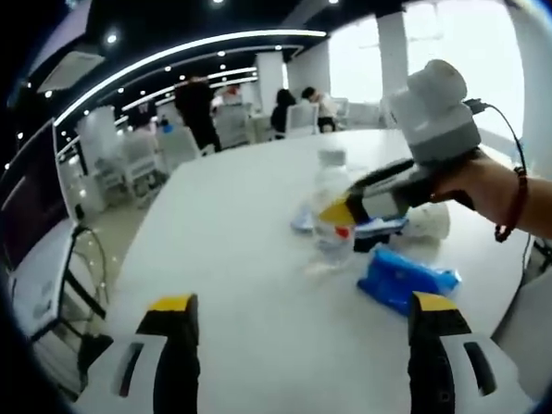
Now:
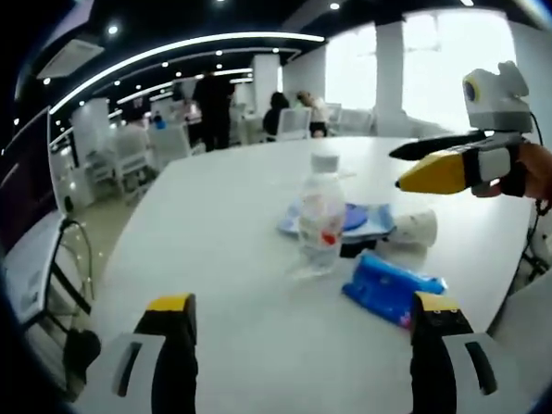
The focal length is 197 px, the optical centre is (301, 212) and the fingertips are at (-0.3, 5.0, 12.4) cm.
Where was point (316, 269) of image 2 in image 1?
[330, 264]
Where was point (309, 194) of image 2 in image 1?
[320, 190]
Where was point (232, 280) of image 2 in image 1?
[246, 277]
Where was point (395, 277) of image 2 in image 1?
[409, 271]
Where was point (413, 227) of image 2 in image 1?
[425, 220]
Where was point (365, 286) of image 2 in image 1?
[379, 281]
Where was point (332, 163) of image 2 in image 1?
[339, 158]
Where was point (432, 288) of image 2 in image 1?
[446, 281]
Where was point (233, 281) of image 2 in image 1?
[247, 278]
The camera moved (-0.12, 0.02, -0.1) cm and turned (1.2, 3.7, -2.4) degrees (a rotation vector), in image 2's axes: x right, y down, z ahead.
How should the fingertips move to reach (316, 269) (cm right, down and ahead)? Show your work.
In image 1: (330, 264)
Lens distortion: small
With the camera's turn undone = (330, 264) rotated by (-1.2, -3.7, 2.4) degrees = (315, 269)
Disparity in x = 315 - 316 = -1 px, too small to triangulate
Depth ~ 28.2 cm
Right of the camera ~ 2.2 cm
Down from the camera ~ 8.5 cm
Offset = (right, down, depth) - fingertips = (2.2, 8.5, 28.2) - (-0.3, 5.0, 12.4) = (2.5, 3.5, 15.8) cm
Is that point where the fingertips would close? no
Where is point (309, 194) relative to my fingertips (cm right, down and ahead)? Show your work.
In image 1: (320, 190)
Lens distortion: small
With the camera's turn undone = (320, 190) rotated by (-1.2, -3.7, 2.4) degrees = (308, 195)
Disparity in x = 308 - 309 = -1 px, too small to triangulate
Depth ~ 22.3 cm
Right of the camera = (x - centre x) * depth / focal length = (309 - 301) * 22.3 / 197 = 0.9 cm
Down from the camera = (y - centre y) * depth / focal length = (194 - 212) * 22.3 / 197 = -2.0 cm
Offset = (right, down, depth) - fingertips = (0.9, -2.0, 22.3) - (-0.3, 5.0, 12.4) = (1.2, -7.0, 9.9) cm
Is that point where the fingertips would close? no
